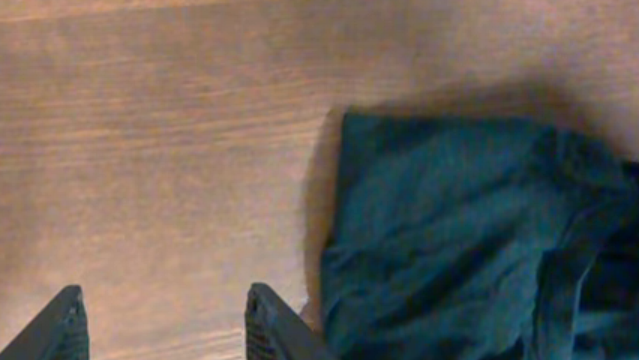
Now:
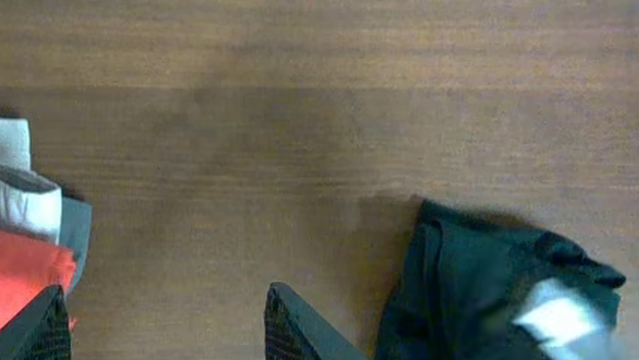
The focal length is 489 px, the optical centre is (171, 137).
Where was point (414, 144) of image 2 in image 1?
[347, 66]
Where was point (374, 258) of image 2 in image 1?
[299, 213]
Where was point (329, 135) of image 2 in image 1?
[237, 64]
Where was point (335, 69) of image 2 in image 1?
out of view
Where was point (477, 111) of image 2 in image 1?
[426, 16]
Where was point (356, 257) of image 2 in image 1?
[276, 214]
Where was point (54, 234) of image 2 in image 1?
out of view
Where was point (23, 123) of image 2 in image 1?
out of view
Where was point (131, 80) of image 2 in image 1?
out of view
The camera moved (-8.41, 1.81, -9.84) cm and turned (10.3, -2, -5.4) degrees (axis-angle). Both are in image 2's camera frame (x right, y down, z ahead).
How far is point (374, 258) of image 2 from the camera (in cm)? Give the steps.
Same point in image 1: (299, 213)
Lens distortion: small
With the camera's turn undone = (299, 213) rotated by (-10.3, 2, 5.4) degrees = (312, 321)
Parallax in y = 321 − 258 = 63 px
Pixels from centre = 321 − 137 = 184 px
Depth = (focal length × move down − pixels from centre × move ahead) / parallax = (489 × 1.81 − 184 × (-9.84)) / 63 = (885.09 − (-1810.56)) / 63 = 2695.65 / 63 = 42.8 cm
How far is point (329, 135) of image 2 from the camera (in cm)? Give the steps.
Same point in image 1: (237, 64)
Lens distortion: small
With the camera's turn undone = (237, 64) rotated by (-10.3, 2, 5.4) degrees = (256, 159)
Parallax in x = 256 − 329 = -73 px
Pixels from centre = 256 − 171 = 85 px
Depth = (focal length × move right − pixels from centre × move ahead) / parallax = (489 × (-8.41) − 85 × (-9.84)) / (-73) = (-4112.49 − (-836.4)) / (-73) = -3276.09 / (-73) = 44.9 cm
